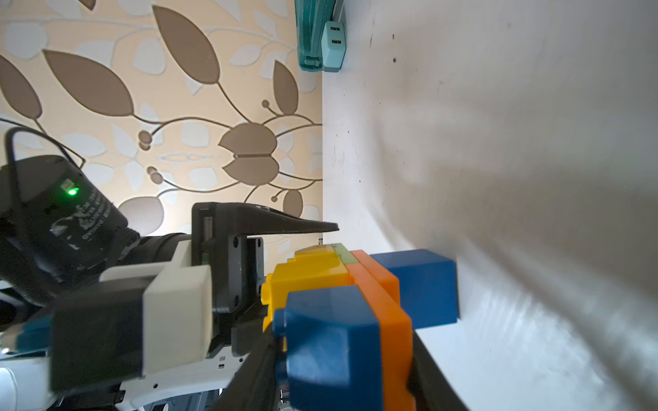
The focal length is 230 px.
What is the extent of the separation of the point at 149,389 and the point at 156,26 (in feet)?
2.054

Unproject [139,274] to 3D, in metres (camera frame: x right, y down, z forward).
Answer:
(-0.098, 0.034, 0.117)

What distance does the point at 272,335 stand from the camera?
0.237 feet

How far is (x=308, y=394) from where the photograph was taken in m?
0.064

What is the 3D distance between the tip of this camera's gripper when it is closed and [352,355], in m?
0.040

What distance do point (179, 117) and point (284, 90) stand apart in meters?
0.253

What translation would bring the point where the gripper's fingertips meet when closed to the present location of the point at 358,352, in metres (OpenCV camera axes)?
(0.006, -0.015, -0.036)

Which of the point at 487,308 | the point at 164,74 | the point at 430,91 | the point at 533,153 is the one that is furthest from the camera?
the point at 164,74

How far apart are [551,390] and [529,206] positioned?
0.199ft

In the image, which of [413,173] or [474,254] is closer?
[474,254]

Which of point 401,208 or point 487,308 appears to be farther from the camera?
point 401,208

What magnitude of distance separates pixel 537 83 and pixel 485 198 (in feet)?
0.139

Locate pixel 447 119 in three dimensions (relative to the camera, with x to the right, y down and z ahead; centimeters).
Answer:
(5.8, -3.9, 11.7)

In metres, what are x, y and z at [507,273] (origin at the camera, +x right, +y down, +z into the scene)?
(0.071, 0.026, 0.093)

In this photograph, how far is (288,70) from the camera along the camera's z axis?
0.547 metres

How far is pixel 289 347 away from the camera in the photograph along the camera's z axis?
6.7 centimetres

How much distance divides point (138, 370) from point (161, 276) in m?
0.036

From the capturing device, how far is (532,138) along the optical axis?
79mm

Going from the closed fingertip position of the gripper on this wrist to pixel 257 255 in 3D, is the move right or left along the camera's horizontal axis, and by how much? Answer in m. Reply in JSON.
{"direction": "left", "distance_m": 0.070}

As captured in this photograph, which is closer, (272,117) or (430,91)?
(430,91)

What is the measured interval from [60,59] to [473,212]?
75.8 cm

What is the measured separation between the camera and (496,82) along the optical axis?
0.295ft

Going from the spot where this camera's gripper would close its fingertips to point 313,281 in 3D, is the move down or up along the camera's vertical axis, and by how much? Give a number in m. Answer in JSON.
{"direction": "up", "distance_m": 0.021}

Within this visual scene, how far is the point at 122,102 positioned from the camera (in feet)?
1.667

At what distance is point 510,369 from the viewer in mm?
95

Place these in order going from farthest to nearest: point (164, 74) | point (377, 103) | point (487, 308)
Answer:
1. point (164, 74)
2. point (377, 103)
3. point (487, 308)

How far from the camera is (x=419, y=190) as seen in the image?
0.474 ft
